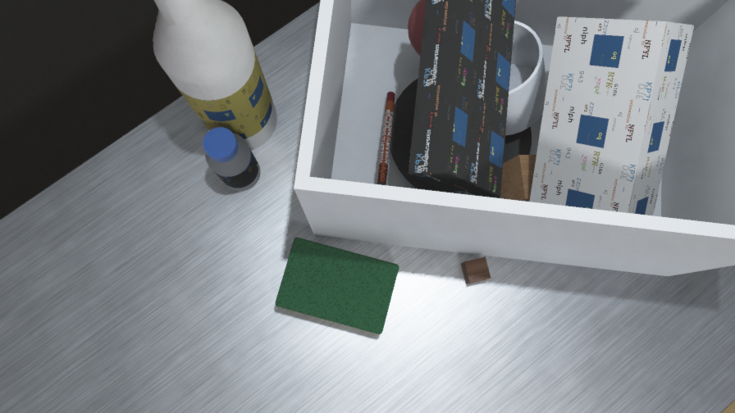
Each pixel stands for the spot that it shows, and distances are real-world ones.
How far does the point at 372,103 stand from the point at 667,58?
11.83 inches

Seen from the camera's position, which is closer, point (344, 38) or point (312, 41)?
point (344, 38)

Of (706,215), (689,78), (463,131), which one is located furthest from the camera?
(689,78)

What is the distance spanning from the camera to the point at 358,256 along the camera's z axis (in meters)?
0.602

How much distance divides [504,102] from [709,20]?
0.843 feet

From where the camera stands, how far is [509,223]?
1.498ft

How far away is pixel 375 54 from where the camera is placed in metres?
0.678

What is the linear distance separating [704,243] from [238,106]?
15.70 inches

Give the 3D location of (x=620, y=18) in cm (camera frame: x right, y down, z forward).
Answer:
(26.1, -19.4, 61.4)

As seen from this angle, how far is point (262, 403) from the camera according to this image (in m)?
0.602

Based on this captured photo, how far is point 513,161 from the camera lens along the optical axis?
1.958 feet

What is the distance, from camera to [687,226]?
42.3 centimetres

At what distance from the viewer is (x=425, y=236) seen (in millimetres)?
560

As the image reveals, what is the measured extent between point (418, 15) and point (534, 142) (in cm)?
20.9

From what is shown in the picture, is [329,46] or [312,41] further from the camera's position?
[312,41]

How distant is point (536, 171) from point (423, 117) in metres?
0.159

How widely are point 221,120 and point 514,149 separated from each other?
31.0cm

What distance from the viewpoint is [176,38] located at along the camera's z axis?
1.437 ft

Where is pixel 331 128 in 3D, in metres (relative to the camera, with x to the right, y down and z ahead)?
(-0.035, -0.076, 0.576)

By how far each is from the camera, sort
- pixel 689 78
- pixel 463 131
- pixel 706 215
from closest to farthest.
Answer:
pixel 463 131 < pixel 706 215 < pixel 689 78

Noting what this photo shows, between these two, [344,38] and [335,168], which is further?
[335,168]

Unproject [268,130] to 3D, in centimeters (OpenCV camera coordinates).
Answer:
(-10.6, -8.1, 64.0)

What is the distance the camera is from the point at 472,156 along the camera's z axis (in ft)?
1.514
